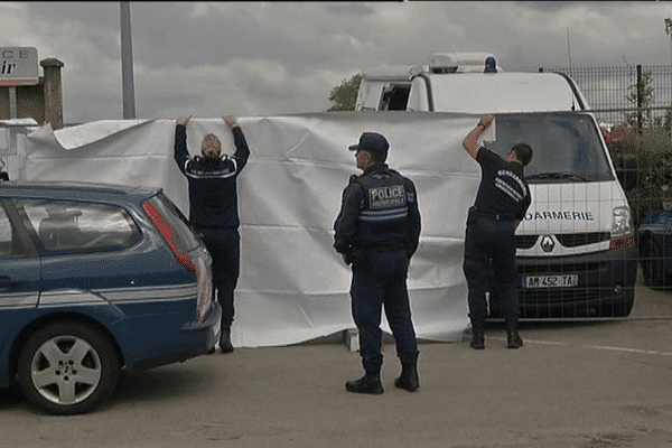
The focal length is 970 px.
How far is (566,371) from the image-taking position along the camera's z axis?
7836 millimetres

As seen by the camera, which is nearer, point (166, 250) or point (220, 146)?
point (166, 250)

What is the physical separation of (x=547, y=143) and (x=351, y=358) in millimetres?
3277

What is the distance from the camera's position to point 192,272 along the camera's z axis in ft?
22.5

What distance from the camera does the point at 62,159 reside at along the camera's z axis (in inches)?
365

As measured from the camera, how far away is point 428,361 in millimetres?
8352

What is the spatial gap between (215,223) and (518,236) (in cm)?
297

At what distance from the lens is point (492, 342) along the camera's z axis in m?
9.19

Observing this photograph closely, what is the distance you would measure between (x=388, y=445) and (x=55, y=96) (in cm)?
1795

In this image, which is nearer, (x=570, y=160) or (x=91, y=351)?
(x=91, y=351)

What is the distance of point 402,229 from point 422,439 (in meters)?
1.69

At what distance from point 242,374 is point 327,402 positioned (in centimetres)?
122

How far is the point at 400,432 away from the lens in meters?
6.08

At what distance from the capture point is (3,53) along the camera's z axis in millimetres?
19703

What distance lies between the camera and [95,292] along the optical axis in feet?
21.6

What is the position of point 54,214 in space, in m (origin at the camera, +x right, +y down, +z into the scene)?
(-1.95, -0.07, 6.76)

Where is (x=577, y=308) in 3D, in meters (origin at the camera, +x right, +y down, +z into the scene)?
(2.46, 0.86, 9.94)

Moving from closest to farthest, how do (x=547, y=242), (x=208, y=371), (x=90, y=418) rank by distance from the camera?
(x=90, y=418)
(x=208, y=371)
(x=547, y=242)

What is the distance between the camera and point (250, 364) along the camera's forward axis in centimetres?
831

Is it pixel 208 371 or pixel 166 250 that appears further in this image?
pixel 208 371

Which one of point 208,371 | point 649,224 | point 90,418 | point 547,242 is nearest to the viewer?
point 90,418

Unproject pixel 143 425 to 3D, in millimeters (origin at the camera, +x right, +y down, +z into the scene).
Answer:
(-1257, 1316, 6375)

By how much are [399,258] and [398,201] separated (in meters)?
0.42
